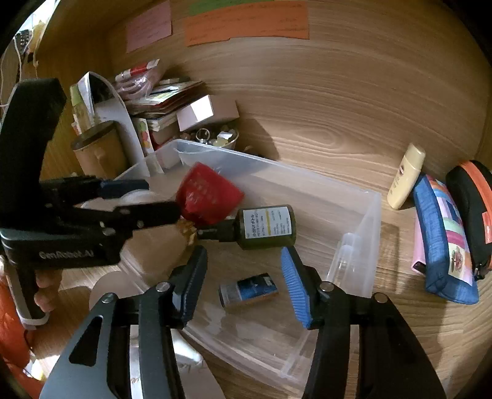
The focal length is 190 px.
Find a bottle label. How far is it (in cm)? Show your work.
Position in the image: (263, 222)
Opposite edges: (243, 224), (290, 220)
Apparent size = sqrt((290 - 243)^2 + (224 - 220)^2) = 47 px
Actual size: about 4.3 cm
Distance = focal length * actual size / apparent size = 190 * 4.3 / 47 = 17.4 cm
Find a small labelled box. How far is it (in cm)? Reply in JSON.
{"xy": [209, 110], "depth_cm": 23.6}
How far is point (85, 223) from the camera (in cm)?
7.9
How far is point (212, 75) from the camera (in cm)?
26.5
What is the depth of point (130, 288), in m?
0.136
